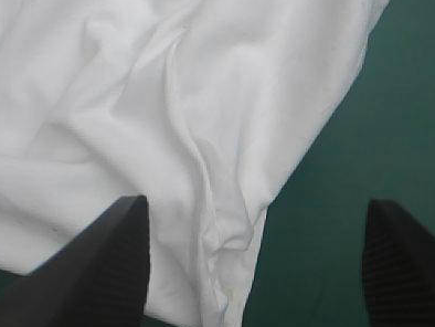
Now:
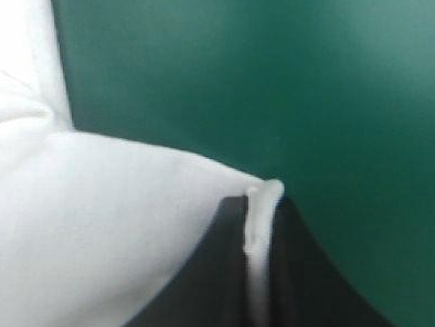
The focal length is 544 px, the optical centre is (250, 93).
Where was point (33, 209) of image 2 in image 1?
out of view
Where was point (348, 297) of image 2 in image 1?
on the gripper
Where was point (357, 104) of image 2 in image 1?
out of view
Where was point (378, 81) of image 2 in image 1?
out of view
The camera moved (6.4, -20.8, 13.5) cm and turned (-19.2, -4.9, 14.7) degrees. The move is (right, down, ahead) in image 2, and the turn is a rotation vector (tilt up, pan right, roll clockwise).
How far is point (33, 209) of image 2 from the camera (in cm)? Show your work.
Same point in image 1: out of view, so can't triangulate
Depth by eye ≈ 11.6 cm
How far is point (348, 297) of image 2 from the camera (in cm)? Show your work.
Same point in image 1: it moves with the camera, so can't triangulate
Depth by eye ≈ 8.0 cm
